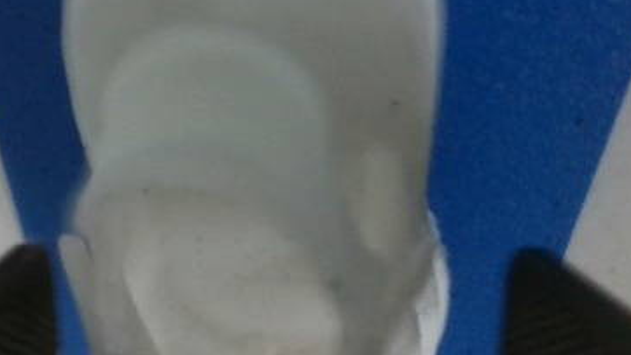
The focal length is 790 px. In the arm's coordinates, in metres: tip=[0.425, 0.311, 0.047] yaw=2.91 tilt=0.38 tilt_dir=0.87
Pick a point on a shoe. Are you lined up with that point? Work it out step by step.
Shoe: pixel (252, 130)
Going straight down, the gripper lands at: (291, 242)
Error right in the image ≈ -0.008 m
Error up in the image ≈ 0.013 m
Image right, in the arm's axes = (cos(yaw), sin(yaw)) = (cos(2.91), sin(2.91)) = (-0.973, 0.230)
Image up, in the arm's axes = (-sin(yaw), cos(yaw)) = (-0.230, -0.973)
Move = error right · image right + error up · image up = -0.008 · (-0.973, 0.230) + 0.013 · (-0.230, -0.973) = (0.005, -0.014) m
New position = tip + move = (0.425, 0.311) + (0.005, -0.014) = (0.430, 0.297) m
Length of the move = √(0.005² + (-0.014)²) = 0.015 m
Lined up (within 0.02 m)? 0.015 < 0.02, so yes
